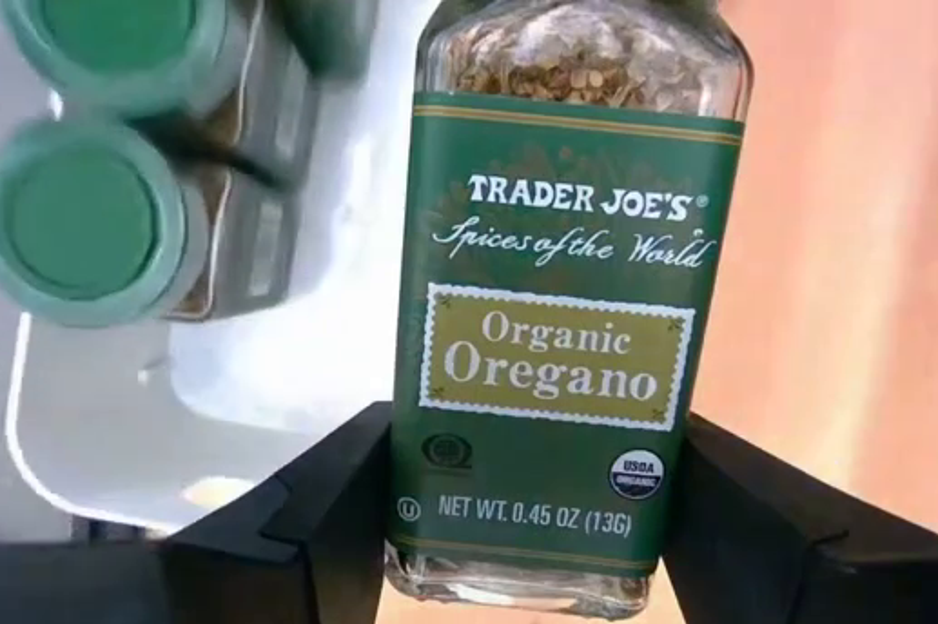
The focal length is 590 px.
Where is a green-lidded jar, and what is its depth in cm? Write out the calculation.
Pixel: (91, 216)
Opposite edges: (93, 120), (93, 325)
Apparent size = 325 - 120 = 205 px
Physical size ~ 4.1 cm
Distance = focal length * physical size / apparent size = 590 * 4.1 / 205 = 11.8 cm
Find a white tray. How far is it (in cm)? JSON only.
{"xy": [160, 407], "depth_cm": 22.6}
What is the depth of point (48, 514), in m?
0.229
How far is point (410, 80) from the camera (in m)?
0.225
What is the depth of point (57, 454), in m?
0.165
